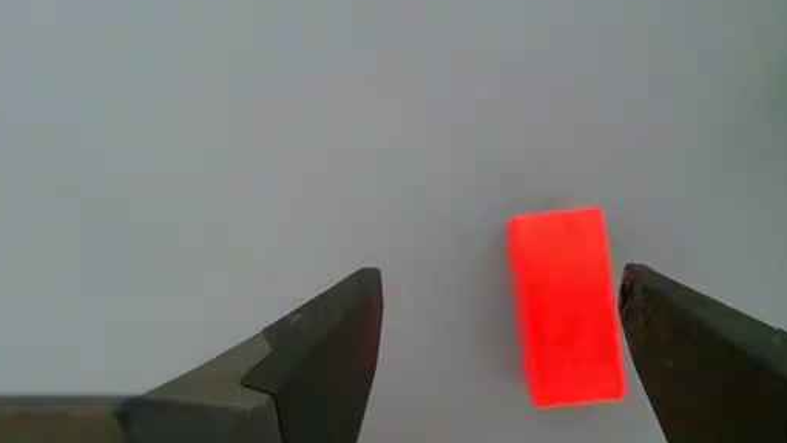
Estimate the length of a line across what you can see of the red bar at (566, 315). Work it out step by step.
Actual size ≈ 6.1 cm
Edge pixels: (553, 211), (578, 402)
Size in the image = √((578 - 553)² + (402 - 211)²) = 193 px
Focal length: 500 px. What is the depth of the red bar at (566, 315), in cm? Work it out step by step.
Distance = focal length · actual size / size in the image = 500 · 6.1 / 193 = 15.8 cm
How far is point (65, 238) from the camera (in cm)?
19.4
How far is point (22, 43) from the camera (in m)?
0.204
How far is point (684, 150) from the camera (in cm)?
19.8
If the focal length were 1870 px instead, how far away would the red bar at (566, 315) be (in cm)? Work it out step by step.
Distance = focal length · actual size / size in the image = 1870 · 6.1 / 193 = 59.1 cm
